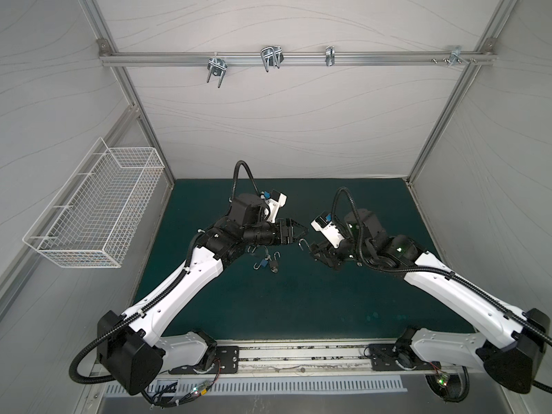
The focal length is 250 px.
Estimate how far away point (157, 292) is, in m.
0.442
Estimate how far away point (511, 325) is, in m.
0.410
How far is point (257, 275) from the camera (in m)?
0.935
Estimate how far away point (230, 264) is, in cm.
55.1
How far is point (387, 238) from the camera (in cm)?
57.3
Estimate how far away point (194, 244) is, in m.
0.522
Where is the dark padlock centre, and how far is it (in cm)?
(274, 268), 94.2 cm
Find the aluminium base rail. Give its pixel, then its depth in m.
(324, 358), 0.770 m
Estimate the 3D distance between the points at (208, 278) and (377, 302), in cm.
62.7
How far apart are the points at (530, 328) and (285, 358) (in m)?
0.598
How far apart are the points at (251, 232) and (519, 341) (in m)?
0.512
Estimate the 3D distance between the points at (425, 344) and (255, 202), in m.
0.532
